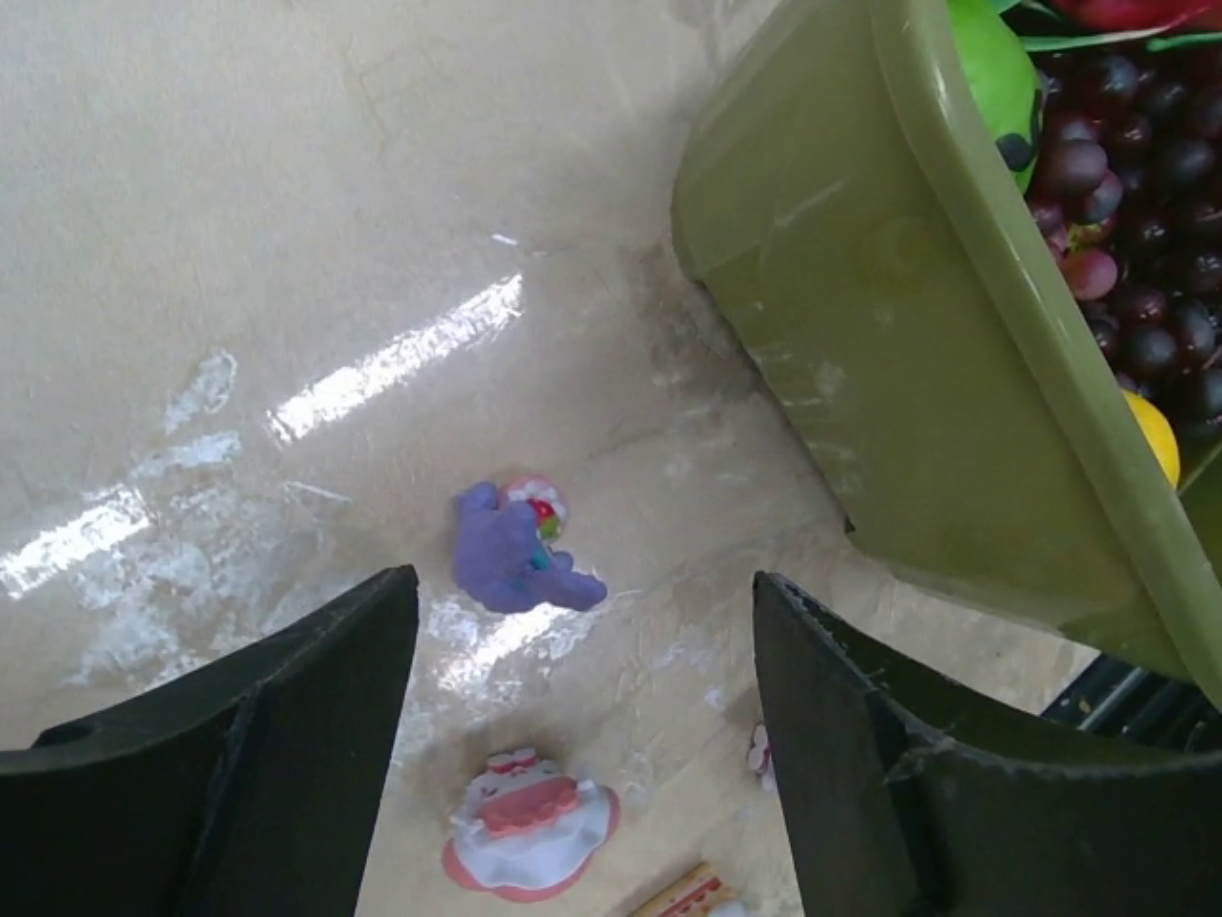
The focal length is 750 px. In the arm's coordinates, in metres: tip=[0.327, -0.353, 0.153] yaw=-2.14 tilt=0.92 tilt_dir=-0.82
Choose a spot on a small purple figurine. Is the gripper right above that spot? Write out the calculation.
Small purple figurine: at (503, 564)
Where the gripper would land: (526, 563)
Gap right in the image ≈ -0.004 m
Gap up in the image ≈ -0.001 m
Image right, in the arm's axes = (cos(yaw), sin(yaw)) = (cos(-2.14), sin(-2.14)) = (-0.539, -0.842)
Image up, in the arm's axes = (-sin(yaw), cos(yaw)) = (0.842, -0.539)
Move = gap right × image right + gap up × image up = -0.004 × (-0.539, -0.842) + (-0.001) × (0.842, -0.539) = (0.001, 0.004) m
Goal = tip + move = (0.327, -0.353) + (0.001, 0.004) = (0.328, -0.349) m
Distance to move = √(0.001² + 0.004²) = 0.004 m
Lined up (within 0.02 m)? 0.004 < 0.02, so yes
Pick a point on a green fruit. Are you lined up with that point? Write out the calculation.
Green fruit: at (1003, 77)
Where the gripper would land: (526, 563)
Gap right in the image ≈ 0.111 m
Gap up in the image ≈ 0.125 m
Image right, in the arm's axes = (cos(yaw), sin(yaw)) = (cos(-2.14), sin(-2.14)) = (-0.539, -0.842)
Image up, in the arm's axes = (-sin(yaw), cos(yaw)) = (0.842, -0.539)
Move = gap right × image right + gap up × image up = 0.111 × (-0.539, -0.842) + 0.125 × (0.842, -0.539) = (0.045, -0.161) m
Goal = tip + move = (0.327, -0.353) + (0.045, -0.161) = (0.372, -0.514) m
Distance to move = √(0.045² + (-0.161)²) = 0.167 m
Lined up (within 0.02 m)? 0.167 ≥ 0.02, so no
